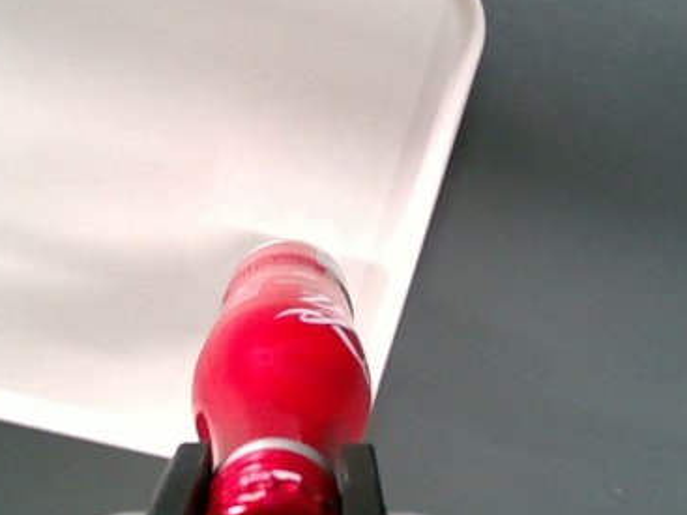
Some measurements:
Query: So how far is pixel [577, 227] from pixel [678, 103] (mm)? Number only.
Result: 81
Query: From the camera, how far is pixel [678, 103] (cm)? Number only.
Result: 37.4
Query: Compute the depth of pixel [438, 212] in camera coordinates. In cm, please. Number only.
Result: 36.8
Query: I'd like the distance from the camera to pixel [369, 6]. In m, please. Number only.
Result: 0.341
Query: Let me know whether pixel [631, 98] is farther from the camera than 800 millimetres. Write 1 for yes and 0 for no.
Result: 0
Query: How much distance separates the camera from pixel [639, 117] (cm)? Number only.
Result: 37.2
